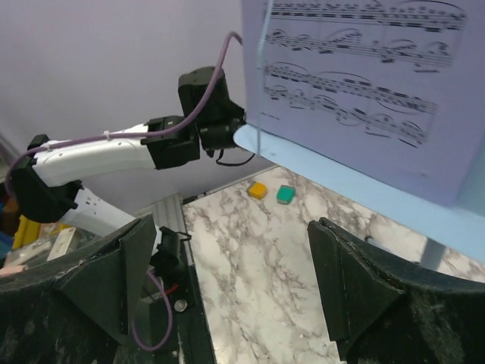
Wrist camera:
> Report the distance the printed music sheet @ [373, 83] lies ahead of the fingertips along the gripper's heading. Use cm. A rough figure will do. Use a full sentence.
The fingertips would draw level with the printed music sheet @ [373, 83] after a forward move of 10 cm.
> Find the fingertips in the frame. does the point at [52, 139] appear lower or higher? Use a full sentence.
The point at [52, 139] is higher in the frame.
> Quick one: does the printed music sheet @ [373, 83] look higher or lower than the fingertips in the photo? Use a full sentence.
The printed music sheet @ [373, 83] is higher in the photo.
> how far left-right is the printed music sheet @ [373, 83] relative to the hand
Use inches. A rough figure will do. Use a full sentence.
Seen from the wrist camera, the printed music sheet @ [373, 83] is offset from the fingertips by 4 in to the right.
